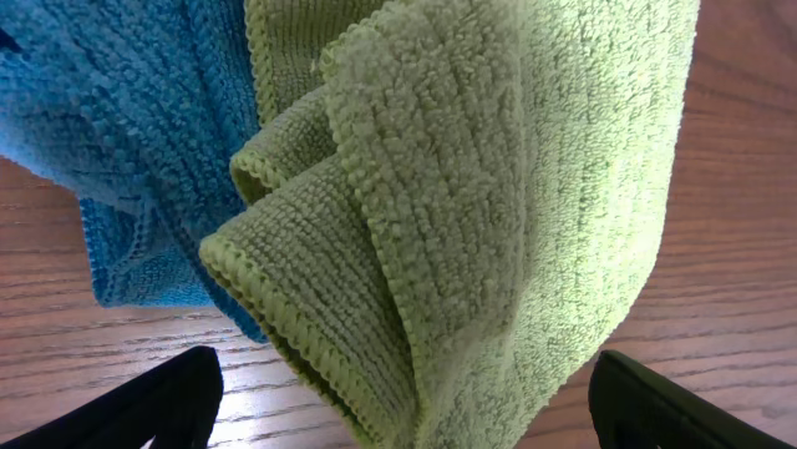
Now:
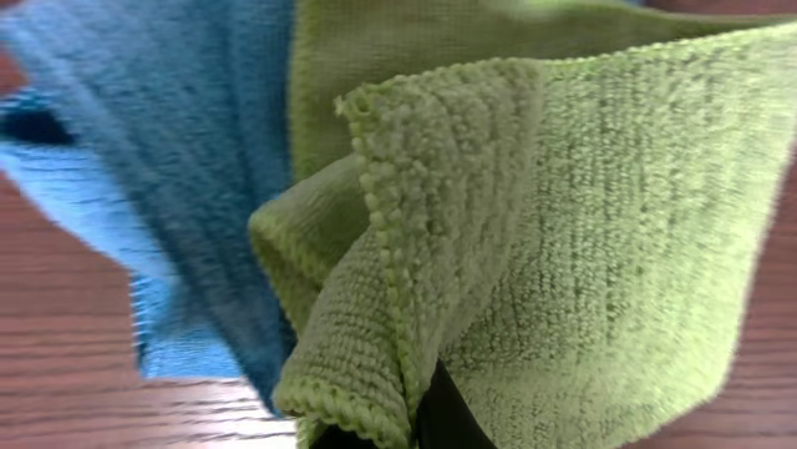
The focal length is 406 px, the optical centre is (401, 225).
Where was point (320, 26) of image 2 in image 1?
out of view
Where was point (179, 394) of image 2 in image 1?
[144, 331]
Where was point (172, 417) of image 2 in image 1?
[137, 354]
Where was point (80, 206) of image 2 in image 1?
[23, 119]
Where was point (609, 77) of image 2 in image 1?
out of view
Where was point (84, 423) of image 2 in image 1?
[41, 366]
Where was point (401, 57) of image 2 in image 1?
out of view
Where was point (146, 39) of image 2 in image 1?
out of view
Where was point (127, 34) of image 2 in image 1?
out of view
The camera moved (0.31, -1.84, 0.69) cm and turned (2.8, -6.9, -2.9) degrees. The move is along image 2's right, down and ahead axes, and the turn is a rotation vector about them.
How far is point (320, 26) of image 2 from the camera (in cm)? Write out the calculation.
Same point in image 1: out of view, so can't triangulate
Depth ≈ 9.9 cm
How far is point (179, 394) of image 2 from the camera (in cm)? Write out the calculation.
Same point in image 1: (144, 331)
Lens distortion: small
Corrected for the turn = (144, 331) rotated by (-2.8, 6.9, 2.9) degrees = (200, 333)
Disparity in y = 333 - 394 = -61 px
Pixels from centre = 333 - 225 = 108 px
Depth = (focal length × move down - pixels from centre × move ahead) / disparity = (406 × (-1.84) - 108 × 0.69) / (-61) = (-747.04 - 74.52) / (-61) = -821.56 / (-61) = 13.5 cm
